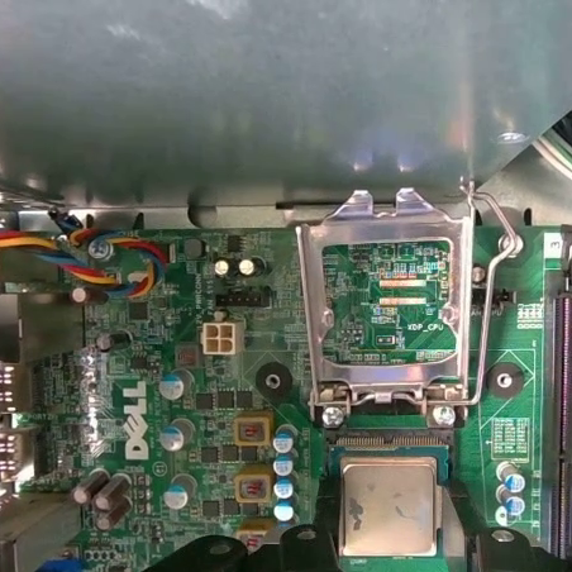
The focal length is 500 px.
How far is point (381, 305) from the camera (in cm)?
16.1
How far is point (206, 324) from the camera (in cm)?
15.0
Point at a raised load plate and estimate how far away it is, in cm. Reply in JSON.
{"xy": [309, 318], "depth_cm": 14.3}
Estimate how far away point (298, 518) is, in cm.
16.3
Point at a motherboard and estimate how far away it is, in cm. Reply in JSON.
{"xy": [524, 334], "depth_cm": 16.1}
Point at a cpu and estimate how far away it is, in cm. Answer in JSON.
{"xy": [389, 508], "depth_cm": 15.6}
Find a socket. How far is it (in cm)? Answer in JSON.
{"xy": [382, 443], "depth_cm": 15.9}
